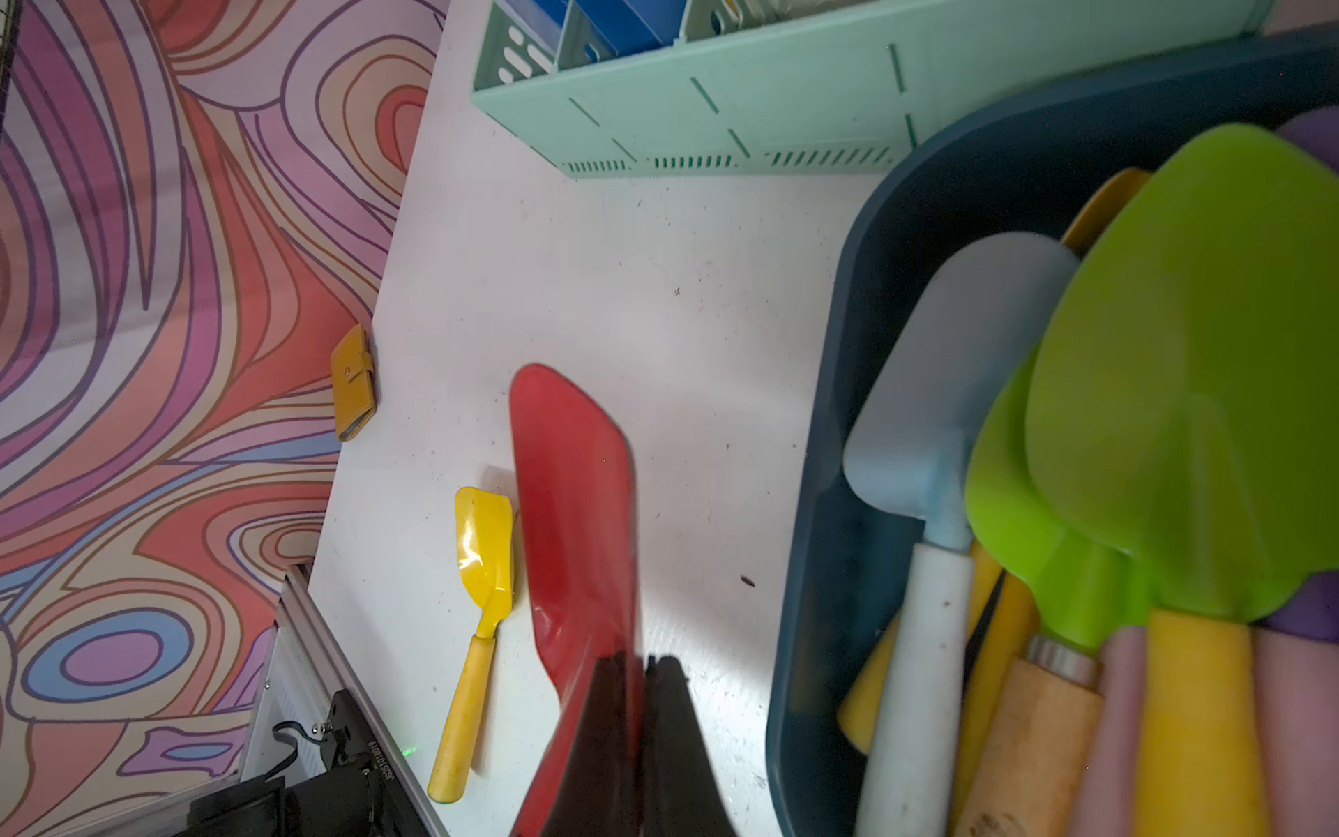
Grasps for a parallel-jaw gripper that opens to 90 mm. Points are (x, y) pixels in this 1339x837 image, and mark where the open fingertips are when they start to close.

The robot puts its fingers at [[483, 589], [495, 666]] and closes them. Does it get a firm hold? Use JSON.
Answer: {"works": false, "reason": "too_narrow"}

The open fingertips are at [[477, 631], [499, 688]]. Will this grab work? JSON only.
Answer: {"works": true}

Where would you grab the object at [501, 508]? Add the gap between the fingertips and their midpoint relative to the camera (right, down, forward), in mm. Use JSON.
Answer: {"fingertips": [[469, 612], [510, 642]], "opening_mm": 51, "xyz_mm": [-117, 144, 347]}

